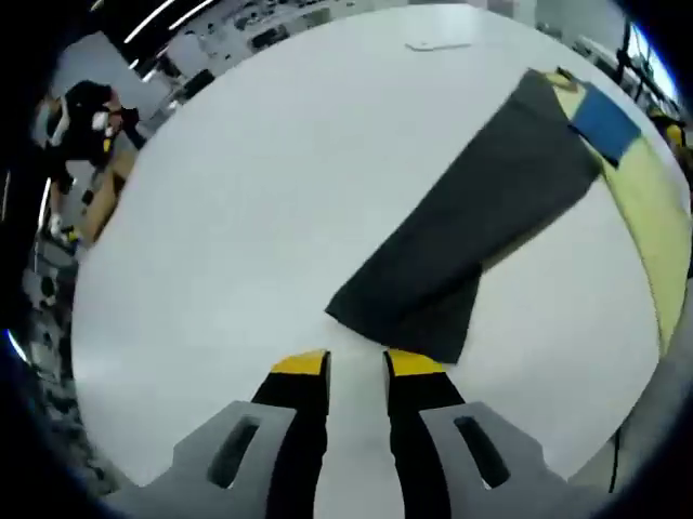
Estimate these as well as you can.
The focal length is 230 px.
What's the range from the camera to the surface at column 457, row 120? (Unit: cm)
20.4
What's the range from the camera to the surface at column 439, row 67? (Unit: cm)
24.8
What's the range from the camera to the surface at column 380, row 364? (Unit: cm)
14.5
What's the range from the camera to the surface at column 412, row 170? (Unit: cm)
19.7
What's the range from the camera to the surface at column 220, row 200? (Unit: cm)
26.4
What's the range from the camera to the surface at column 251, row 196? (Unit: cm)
24.6
